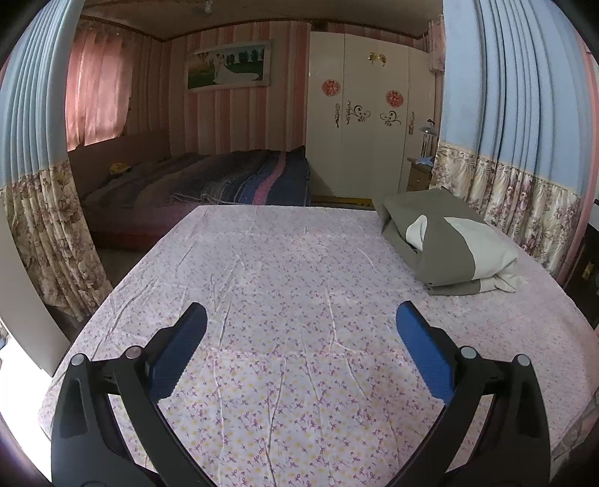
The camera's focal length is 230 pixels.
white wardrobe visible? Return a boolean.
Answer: True
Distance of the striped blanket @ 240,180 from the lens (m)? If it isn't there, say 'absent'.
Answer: 1.65
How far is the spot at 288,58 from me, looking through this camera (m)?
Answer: 2.47
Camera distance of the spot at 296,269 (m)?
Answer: 0.40
